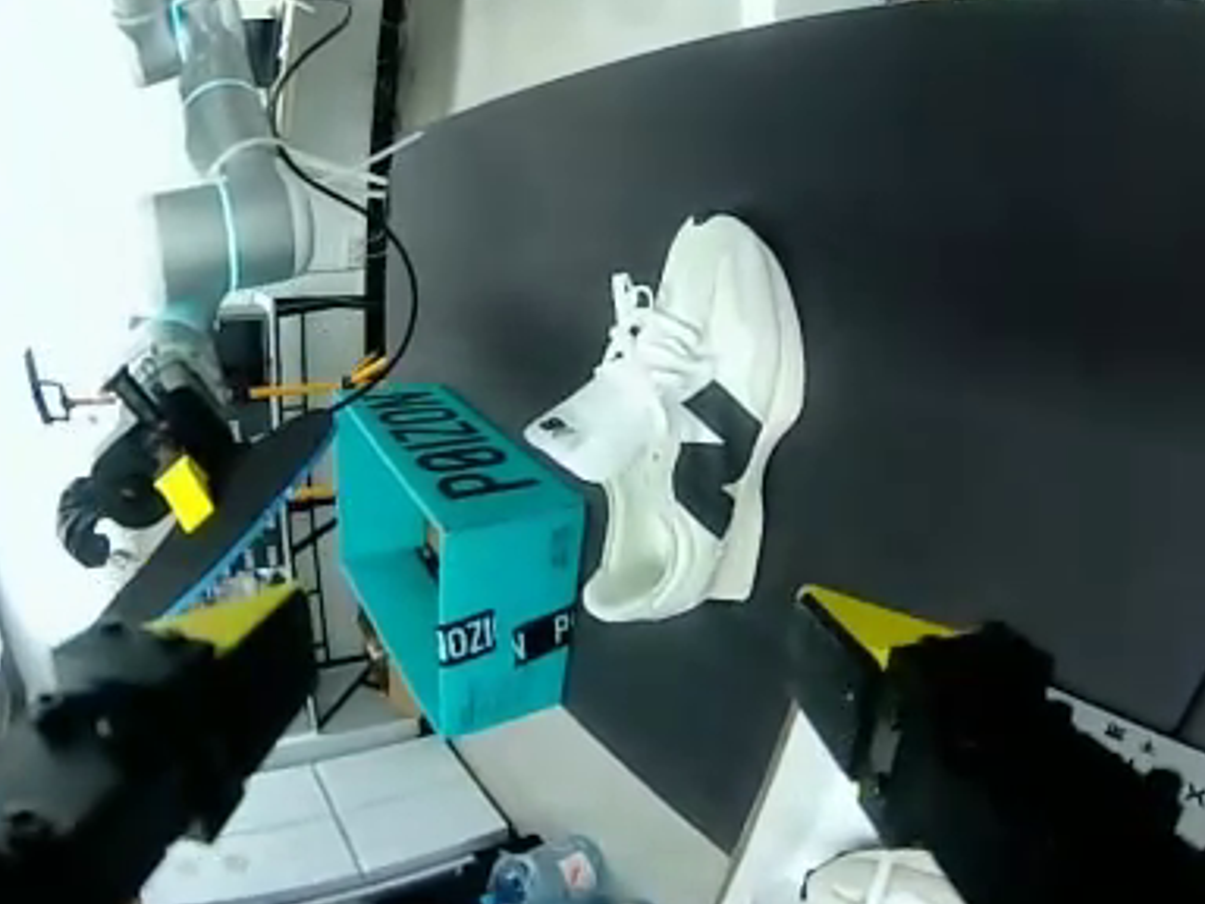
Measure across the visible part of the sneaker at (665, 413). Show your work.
Actual size ≈ 28.3 cm
Edges: (609, 621), (719, 218)
Size in the image = √((719 - 609)² + (621 - 218)²) = 418 px
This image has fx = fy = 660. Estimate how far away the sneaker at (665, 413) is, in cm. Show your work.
Distance from the camera = focal length · actual size / size in the image = 660 · 28.3 / 418 = 44.7 cm
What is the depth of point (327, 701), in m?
3.338
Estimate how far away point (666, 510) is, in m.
0.419
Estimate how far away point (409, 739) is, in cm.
327.8
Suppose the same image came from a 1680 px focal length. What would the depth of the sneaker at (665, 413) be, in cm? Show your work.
Distance from the camera = focal length · actual size / size in the image = 1680 · 28.3 / 418 = 113.7 cm
